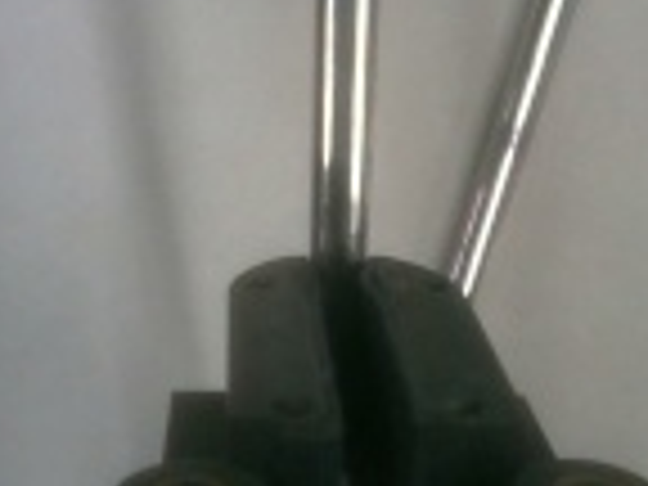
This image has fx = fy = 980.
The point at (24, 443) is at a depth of 16.3 cm.
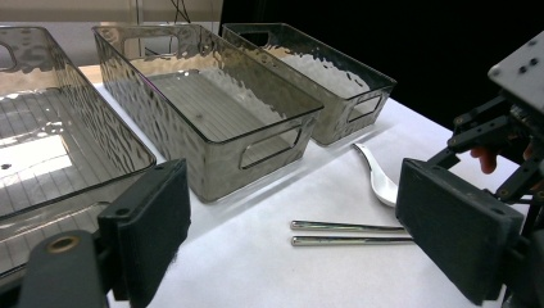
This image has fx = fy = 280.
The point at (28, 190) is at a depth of 23.3 cm.
